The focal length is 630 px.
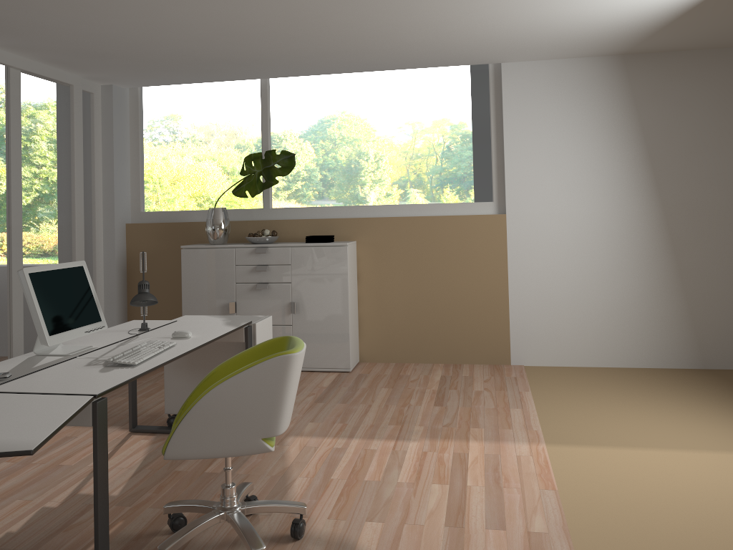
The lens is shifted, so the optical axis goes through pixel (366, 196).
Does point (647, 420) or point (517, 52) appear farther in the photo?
point (517, 52)

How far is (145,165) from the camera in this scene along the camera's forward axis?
20.4 ft

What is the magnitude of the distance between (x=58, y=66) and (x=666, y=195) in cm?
518

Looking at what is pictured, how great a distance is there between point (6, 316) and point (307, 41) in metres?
3.03

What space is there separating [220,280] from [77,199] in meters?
1.44

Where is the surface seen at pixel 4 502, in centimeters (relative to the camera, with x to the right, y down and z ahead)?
(-173, 146, 302)

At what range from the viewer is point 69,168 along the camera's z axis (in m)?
5.45

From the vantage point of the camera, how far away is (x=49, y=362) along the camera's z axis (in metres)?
2.88

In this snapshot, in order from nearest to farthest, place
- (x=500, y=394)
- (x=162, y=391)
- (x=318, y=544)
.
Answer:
(x=318, y=544) → (x=500, y=394) → (x=162, y=391)

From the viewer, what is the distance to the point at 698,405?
4.22 meters

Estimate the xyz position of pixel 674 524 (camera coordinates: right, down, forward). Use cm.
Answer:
(129, 137, 265)

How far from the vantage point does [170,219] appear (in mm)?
6141

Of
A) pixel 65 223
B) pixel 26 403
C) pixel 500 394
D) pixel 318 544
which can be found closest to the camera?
pixel 26 403

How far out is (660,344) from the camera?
206 inches

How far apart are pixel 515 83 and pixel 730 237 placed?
2.16 meters

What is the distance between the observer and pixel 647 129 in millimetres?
5283

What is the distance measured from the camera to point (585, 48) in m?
5.09

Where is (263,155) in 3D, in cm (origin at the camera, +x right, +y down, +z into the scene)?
(-98, -40, 598)

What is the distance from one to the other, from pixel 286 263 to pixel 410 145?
1.54m

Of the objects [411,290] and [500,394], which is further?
[411,290]

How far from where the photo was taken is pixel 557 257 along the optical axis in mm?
5393

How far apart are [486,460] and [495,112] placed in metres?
3.15

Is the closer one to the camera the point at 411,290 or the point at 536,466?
the point at 536,466
